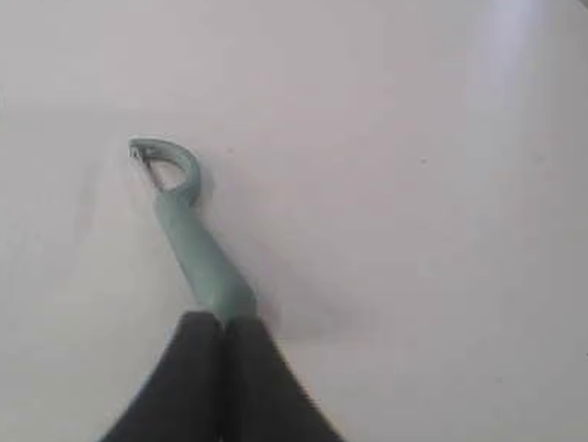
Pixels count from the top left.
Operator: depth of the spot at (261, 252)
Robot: 36.5 cm, roughly.
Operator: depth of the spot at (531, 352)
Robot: 31.5 cm, roughly.
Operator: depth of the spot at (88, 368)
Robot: 31.5 cm, roughly.
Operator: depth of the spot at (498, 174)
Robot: 40.4 cm, roughly.
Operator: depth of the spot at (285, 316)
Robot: 33.3 cm, roughly.
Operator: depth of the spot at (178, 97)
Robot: 48.0 cm, roughly.
